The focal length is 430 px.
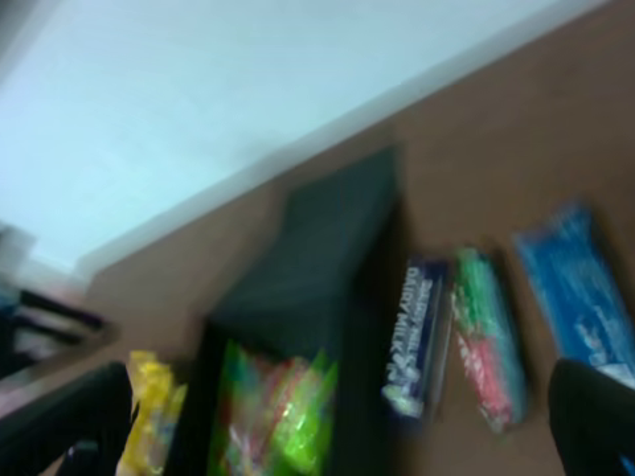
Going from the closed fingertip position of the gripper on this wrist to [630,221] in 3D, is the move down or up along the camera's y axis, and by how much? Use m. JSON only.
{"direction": "up", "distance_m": 0.046}

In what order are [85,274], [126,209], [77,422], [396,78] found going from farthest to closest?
1. [85,274]
2. [126,209]
3. [396,78]
4. [77,422]

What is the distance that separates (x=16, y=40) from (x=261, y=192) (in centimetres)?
36.9

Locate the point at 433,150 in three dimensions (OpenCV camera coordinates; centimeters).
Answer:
(12.0, -9.1, 44.0)

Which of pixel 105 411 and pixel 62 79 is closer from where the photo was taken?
pixel 105 411

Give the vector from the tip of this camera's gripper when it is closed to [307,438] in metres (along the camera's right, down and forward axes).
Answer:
(-0.011, 0.126, 0.249)

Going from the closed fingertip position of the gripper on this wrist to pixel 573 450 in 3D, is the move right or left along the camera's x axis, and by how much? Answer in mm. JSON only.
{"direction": "right", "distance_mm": 48}

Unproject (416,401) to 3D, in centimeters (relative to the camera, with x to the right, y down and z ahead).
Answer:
(7.4, 12.3, 32.0)

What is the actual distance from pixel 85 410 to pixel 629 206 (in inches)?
13.39

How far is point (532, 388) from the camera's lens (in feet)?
0.920

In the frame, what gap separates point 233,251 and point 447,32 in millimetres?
388

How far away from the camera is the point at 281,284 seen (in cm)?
38.5

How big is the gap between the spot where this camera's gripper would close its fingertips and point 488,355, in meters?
0.224

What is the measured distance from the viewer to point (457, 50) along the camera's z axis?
1.592 ft

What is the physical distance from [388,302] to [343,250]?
0.064 metres

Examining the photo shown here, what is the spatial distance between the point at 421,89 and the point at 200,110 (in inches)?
12.44

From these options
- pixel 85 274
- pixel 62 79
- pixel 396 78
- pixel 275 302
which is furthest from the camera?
pixel 85 274

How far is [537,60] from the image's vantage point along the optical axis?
0.403m

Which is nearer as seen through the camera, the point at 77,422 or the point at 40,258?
the point at 77,422

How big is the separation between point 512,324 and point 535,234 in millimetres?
74

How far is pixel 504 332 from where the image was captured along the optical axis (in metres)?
0.295

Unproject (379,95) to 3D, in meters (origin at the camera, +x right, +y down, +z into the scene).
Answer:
(0.080, -0.184, 0.552)

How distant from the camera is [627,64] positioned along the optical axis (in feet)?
1.115

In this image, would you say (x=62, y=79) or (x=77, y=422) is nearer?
(x=77, y=422)

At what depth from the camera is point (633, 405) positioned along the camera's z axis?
69mm

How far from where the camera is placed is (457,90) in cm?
45.7

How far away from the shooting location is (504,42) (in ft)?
1.453
